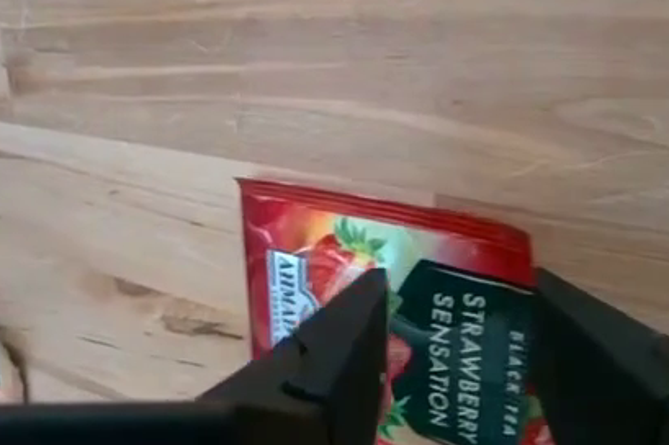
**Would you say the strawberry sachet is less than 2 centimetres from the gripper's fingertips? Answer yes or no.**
Yes.

